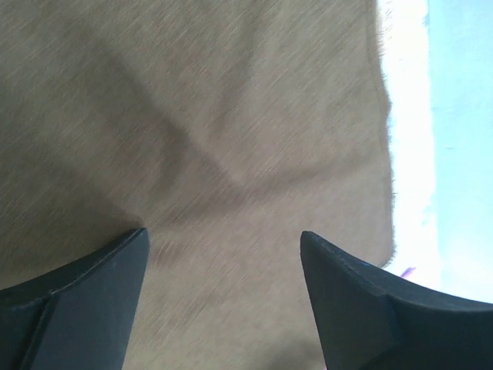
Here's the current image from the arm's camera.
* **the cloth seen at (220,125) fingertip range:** 5 cm.
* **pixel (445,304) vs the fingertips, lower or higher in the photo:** Lower.
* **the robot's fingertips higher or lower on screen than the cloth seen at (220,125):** Lower.
